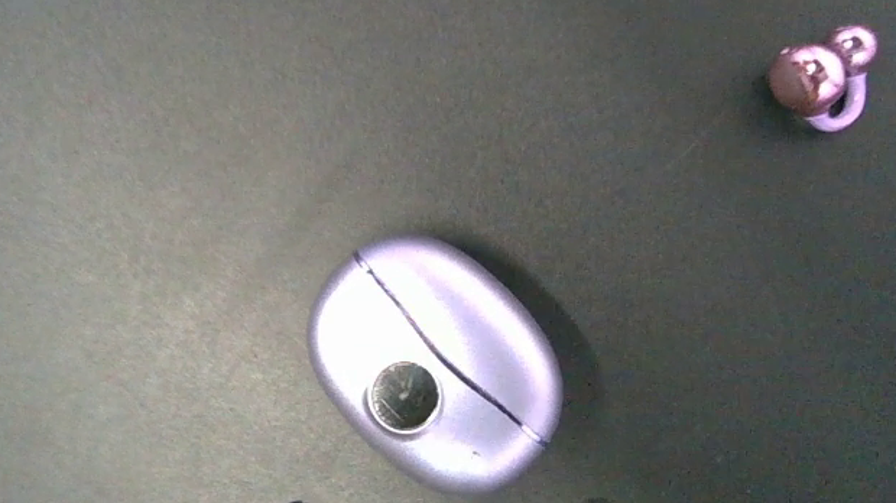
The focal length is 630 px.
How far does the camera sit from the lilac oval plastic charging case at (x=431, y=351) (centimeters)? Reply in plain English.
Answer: Along the camera's viewing axis, the lilac oval plastic charging case at (x=431, y=351) is 13.7 centimeters out.
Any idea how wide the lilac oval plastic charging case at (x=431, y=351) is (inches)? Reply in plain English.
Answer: The lilac oval plastic charging case at (x=431, y=351) is roughly 2.4 inches across.
